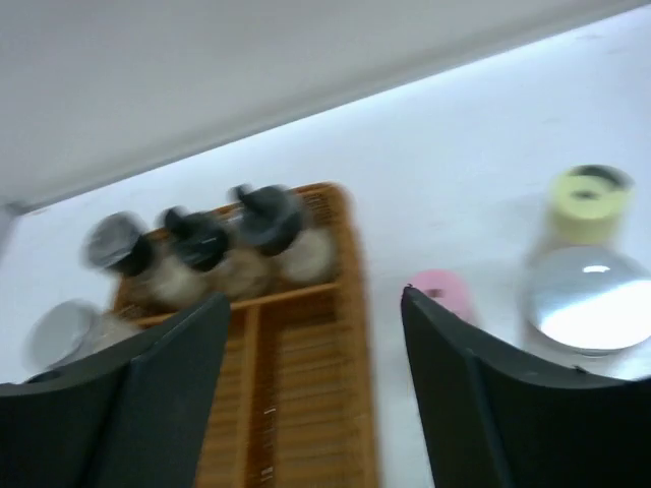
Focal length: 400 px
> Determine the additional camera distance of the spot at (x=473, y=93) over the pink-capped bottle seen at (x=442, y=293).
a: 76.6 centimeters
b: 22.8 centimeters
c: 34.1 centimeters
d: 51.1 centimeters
b
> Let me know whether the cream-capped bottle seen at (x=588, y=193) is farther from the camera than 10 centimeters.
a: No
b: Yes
b
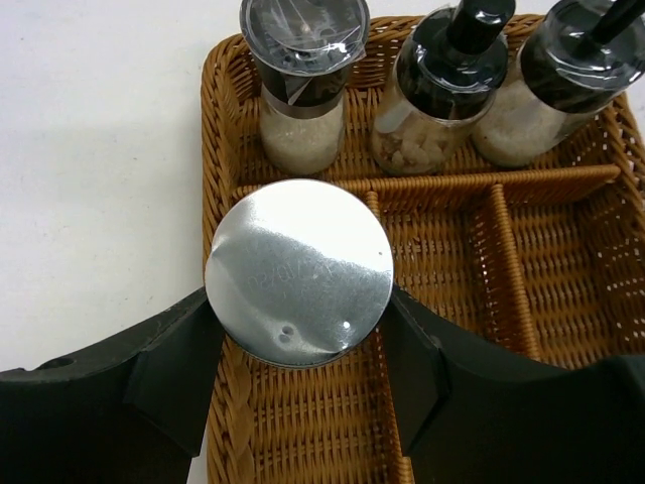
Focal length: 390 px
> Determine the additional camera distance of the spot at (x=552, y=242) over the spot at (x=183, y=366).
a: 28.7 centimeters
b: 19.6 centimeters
b
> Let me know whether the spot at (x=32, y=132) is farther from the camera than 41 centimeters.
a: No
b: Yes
a
